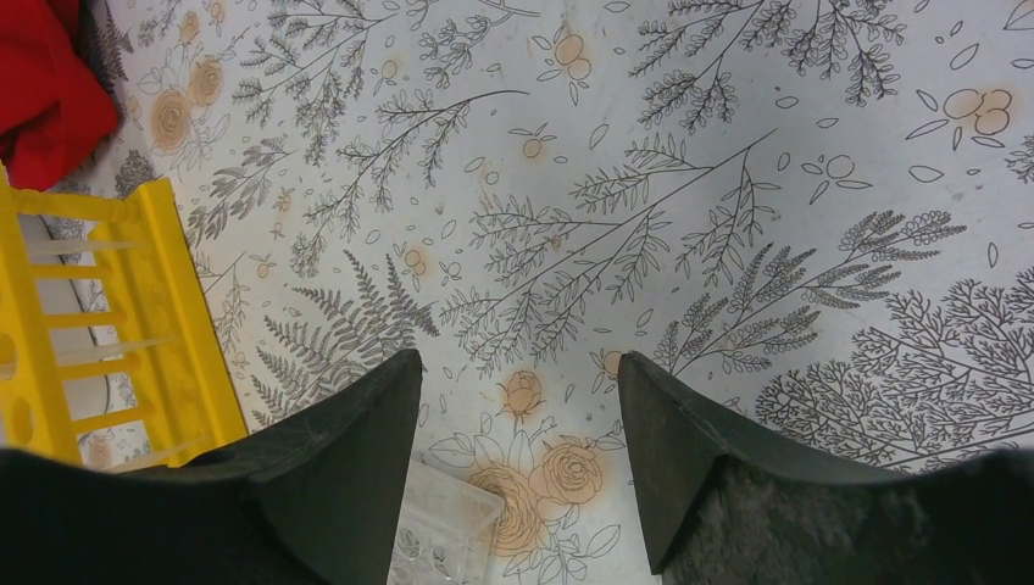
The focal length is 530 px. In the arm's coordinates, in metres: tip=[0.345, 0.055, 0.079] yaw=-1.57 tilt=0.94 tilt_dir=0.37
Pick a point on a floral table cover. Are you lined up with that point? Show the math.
Floral table cover: pixel (529, 188)
Spot straight below the gripper: (602, 339)
Error right in the image ≈ -0.032 m
Error up in the image ≈ 0.064 m
Image right, in the arm's axes = (cos(yaw), sin(yaw)) = (cos(-1.57), sin(-1.57)) = (0.001, -1.000)
Image up, in the arm's axes = (-sin(yaw), cos(yaw)) = (1.000, 0.001)
Move = error right × image right + error up × image up = -0.032 × (0.001, -1.000) + 0.064 × (1.000, 0.001) = (0.064, 0.032) m
Target = tip + move = (0.345, 0.055) + (0.064, 0.032) = (0.409, 0.087) m
Length of the move = √(0.064² + 0.032²) = 0.072 m
Lined up (within 0.02 m)? 0.072 ≥ 0.02, so no
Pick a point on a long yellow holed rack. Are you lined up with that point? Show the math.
Long yellow holed rack: pixel (188, 411)
Spot straight below the gripper: (602, 339)
Error right in the image ≈ -0.251 m
Error up in the image ≈ -0.052 m
Image right, in the arm's axes = (cos(yaw), sin(yaw)) = (cos(-1.57), sin(-1.57)) = (0.001, -1.000)
Image up, in the arm's axes = (-sin(yaw), cos(yaw)) = (1.000, 0.001)
Move = error right × image right + error up × image up = -0.251 × (0.001, -1.000) + (-0.052) × (1.000, 0.001) = (-0.052, 0.251) m
Target = tip + move = (0.345, 0.055) + (-0.052, 0.251) = (0.293, 0.306) m
Length of the move = √((-0.052)² + 0.251²) = 0.256 m
Lined up (within 0.02 m)? 0.256 ≥ 0.02, so no
